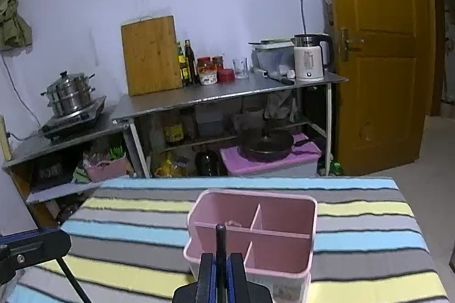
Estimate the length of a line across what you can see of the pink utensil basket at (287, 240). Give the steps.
Actual span ≈ 15.1 cm
Opposite edges: (187, 243), (312, 256)
Span in the image = √((312 − 187)² + (256 − 243)²) = 126 px
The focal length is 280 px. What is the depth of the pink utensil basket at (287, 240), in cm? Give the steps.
Depth = focal length × actual span / span in the image = 280 × 15.1 / 126 = 33.6 cm
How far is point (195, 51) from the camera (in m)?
1.521
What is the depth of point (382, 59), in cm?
135.2
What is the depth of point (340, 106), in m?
1.471
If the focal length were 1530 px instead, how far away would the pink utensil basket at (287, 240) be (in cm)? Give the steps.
Depth = focal length × actual span / span in the image = 1530 × 15.1 / 126 = 183.4 cm
